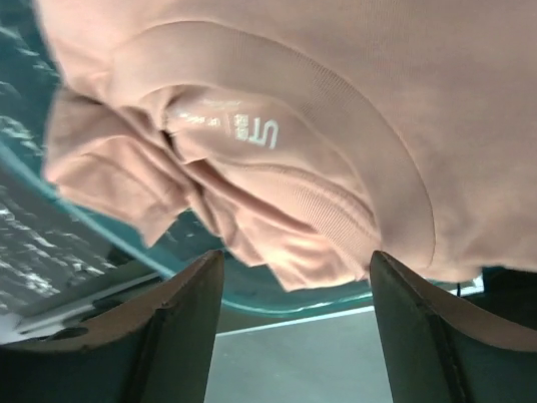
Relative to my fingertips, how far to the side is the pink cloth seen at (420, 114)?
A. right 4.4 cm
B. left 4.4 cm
A. right 4.4 cm
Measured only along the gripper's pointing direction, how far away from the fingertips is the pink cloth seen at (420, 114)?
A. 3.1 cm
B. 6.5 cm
A. 3.1 cm
